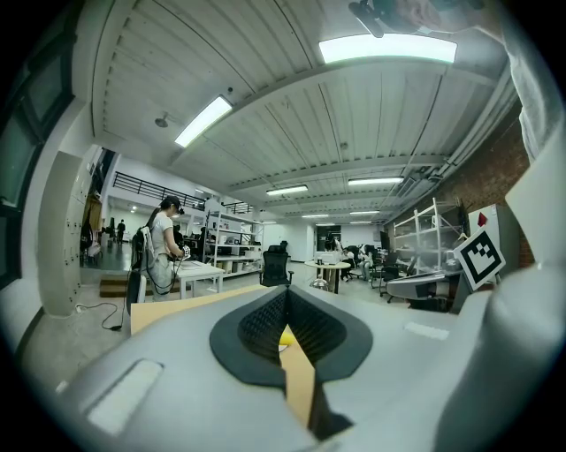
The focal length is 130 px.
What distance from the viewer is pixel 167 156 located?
221.2cm

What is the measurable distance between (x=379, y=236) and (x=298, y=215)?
11.697ft

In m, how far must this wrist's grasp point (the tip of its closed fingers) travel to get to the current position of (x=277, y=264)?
2.588

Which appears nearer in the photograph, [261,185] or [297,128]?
[297,128]

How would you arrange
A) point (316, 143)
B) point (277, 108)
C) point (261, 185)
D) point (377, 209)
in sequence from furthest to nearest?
point (377, 209) → point (261, 185) → point (316, 143) → point (277, 108)

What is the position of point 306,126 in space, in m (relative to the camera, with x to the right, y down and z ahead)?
(0.322, -1.424, 1.727)

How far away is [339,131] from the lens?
1.734m

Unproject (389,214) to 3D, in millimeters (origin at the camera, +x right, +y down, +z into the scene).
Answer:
(4364, -264, 4689)

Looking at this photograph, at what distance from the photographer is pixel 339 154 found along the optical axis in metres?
2.301

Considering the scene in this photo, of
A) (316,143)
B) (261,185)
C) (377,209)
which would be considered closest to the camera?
(316,143)

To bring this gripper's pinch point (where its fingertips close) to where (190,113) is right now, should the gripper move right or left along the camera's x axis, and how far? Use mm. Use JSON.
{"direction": "left", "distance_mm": 1351}

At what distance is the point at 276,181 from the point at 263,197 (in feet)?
5.740

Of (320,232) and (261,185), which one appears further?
(320,232)

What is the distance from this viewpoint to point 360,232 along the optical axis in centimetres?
516.2

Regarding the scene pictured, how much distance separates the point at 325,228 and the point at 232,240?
3.887 metres

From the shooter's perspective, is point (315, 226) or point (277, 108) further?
point (315, 226)

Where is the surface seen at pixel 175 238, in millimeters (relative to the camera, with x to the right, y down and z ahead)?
(-3436, 554, 3454)

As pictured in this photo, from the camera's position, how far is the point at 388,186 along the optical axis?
3.301 metres

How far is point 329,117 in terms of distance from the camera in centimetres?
152.0

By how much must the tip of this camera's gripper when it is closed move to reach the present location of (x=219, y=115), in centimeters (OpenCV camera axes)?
(-72.7, -122.8, 103.1)

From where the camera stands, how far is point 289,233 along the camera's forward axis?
5523 mm

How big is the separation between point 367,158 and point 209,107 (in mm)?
2753

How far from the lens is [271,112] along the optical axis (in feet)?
4.924

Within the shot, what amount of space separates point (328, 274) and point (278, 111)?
3201 millimetres

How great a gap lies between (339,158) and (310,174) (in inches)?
26.99

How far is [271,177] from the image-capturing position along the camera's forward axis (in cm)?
327.5

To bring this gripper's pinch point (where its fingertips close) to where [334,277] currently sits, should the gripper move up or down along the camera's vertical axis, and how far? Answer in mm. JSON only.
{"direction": "down", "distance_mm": 1217}
